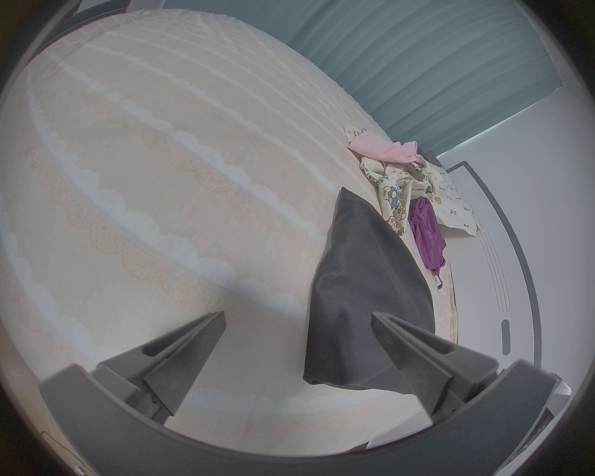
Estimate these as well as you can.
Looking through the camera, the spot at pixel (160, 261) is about 7.7 centimetres away.
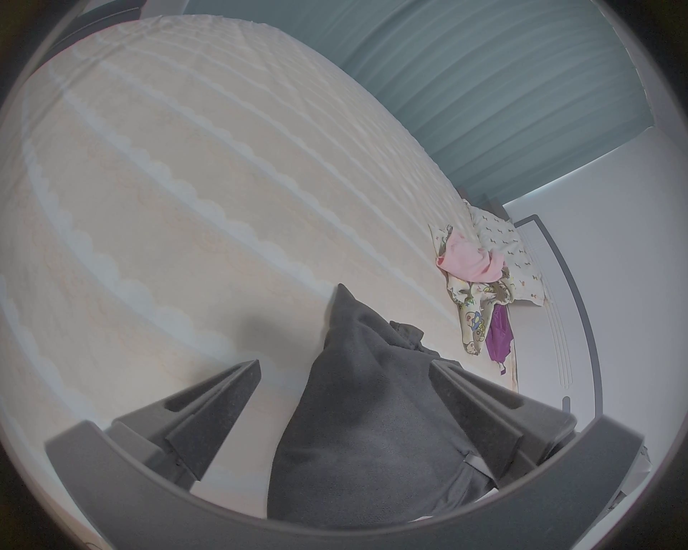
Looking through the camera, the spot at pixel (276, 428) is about 9.7 centimetres away.
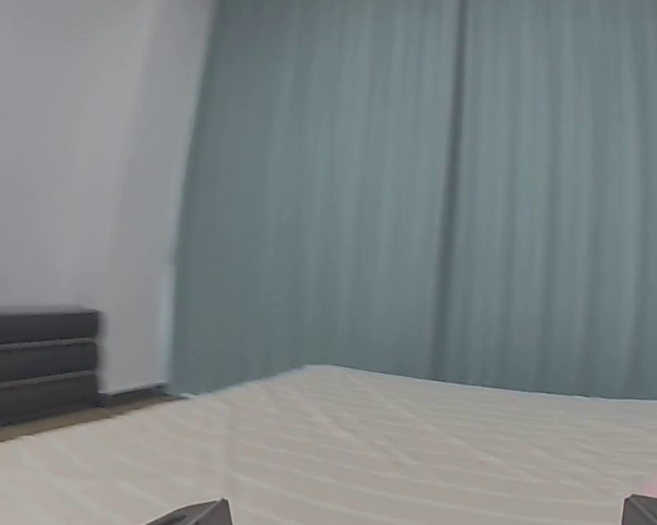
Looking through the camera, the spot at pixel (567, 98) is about 175.3 centimetres away.
